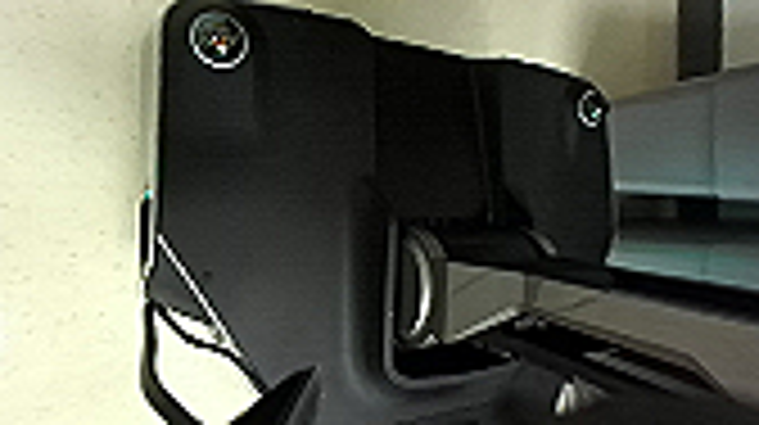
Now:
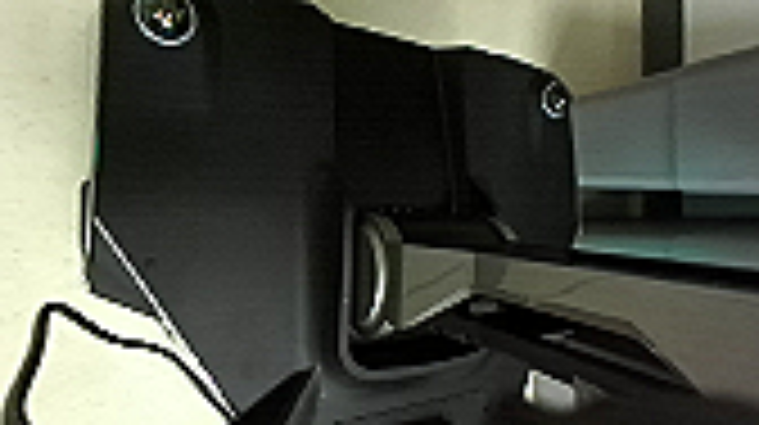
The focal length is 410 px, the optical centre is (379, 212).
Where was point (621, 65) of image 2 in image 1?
[654, 64]
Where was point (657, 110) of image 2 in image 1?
[695, 116]
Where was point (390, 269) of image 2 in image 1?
[435, 285]
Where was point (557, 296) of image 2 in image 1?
[609, 322]
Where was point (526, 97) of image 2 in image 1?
[562, 106]
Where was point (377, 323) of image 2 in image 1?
[422, 335]
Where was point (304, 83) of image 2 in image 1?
[348, 100]
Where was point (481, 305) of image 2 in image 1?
[524, 321]
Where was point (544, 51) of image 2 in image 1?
[575, 53]
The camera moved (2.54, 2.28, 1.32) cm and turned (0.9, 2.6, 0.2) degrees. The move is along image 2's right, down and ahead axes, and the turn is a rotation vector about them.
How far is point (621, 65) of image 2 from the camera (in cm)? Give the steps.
Match in image 1: (654, 64)
Lens distortion: small
Corrected for the turn = (654, 64) rotated by (-0.9, -2.6, -0.2) degrees = (626, 74)
Disparity in y = 74 − 65 = 9 px, too small to triangulate
Depth ≈ 120.4 cm
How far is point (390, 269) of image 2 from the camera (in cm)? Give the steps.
Match in image 1: (435, 285)
Lens distortion: small
Corrected for the turn = (435, 285) rotated by (-0.9, -2.6, -0.2) degrees = (417, 291)
Disparity in x = 417 − 390 = 27 px
Pixels from centre = 417 − 379 = 38 px
Depth = (focal length × move right − pixels from centre × move ahead) / disparity = (410 × 2.54 − 38 × 1.32) / 27 = (1041.4 − 50.16) / 27 = 991.24 / 27 = 36.7 cm
